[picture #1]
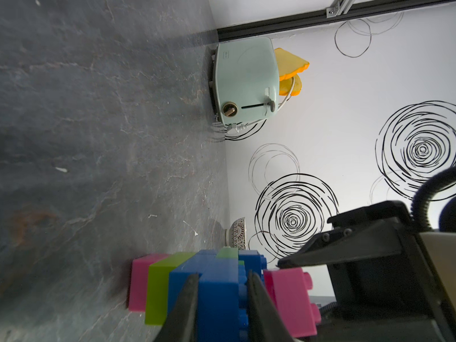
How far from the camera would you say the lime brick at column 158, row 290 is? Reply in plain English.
Close to 12 cm.

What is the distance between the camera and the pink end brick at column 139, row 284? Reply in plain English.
Looks like 13 cm.

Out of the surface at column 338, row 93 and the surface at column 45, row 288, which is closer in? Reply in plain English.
The surface at column 45, row 288 is nearer the lens.

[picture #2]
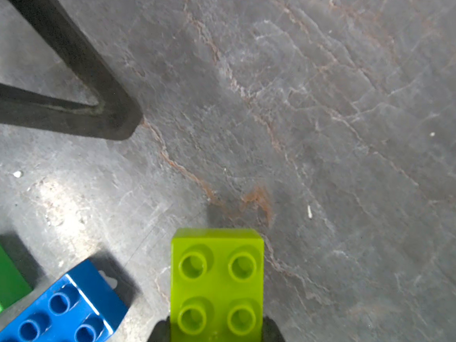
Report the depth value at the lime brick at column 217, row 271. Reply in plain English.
Estimated at 9 cm.

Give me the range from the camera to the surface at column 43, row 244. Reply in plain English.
It's about 12 cm away.

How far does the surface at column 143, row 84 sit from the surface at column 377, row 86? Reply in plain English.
12 cm or so.

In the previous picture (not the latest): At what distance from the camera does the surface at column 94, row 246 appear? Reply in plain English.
Looks like 11 cm.

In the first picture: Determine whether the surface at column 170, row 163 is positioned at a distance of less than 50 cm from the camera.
yep

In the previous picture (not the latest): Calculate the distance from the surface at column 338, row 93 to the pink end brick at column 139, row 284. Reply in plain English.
Around 79 cm.

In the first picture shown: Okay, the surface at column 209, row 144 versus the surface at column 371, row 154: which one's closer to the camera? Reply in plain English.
The surface at column 209, row 144 is closer.

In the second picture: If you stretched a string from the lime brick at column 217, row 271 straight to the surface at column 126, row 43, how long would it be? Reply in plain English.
Approximately 11 cm.

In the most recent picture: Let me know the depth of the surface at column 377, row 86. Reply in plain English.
I'd estimate 14 cm.

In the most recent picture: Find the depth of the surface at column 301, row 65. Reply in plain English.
Looks like 13 cm.

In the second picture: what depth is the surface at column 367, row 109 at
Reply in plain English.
14 cm, roughly.

